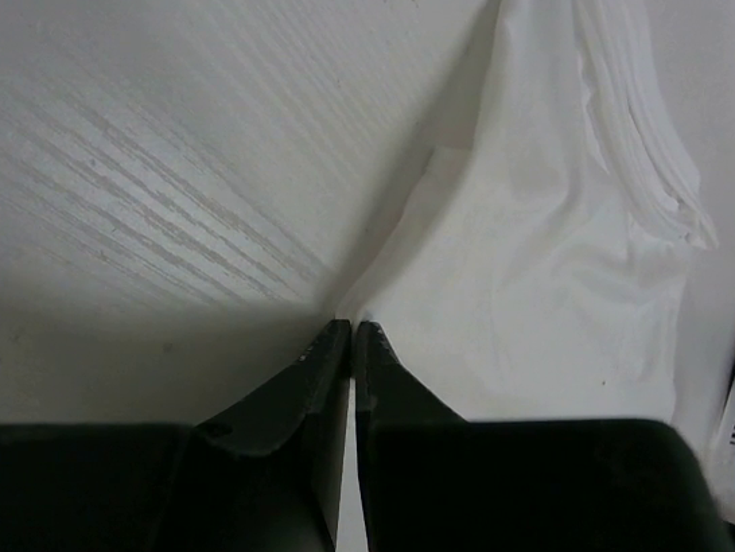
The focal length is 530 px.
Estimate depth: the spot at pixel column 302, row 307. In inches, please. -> It's 5.7 inches away.
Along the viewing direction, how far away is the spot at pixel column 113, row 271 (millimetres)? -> 107 millimetres from the camera.
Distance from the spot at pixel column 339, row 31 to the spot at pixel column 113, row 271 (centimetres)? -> Best guess: 8.3 centimetres.
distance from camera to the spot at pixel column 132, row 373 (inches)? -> 4.5 inches.
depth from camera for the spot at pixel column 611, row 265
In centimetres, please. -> The camera is 28.8 centimetres from the spot at pixel column 611, row 265.
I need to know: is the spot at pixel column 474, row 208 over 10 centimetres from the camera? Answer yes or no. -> yes
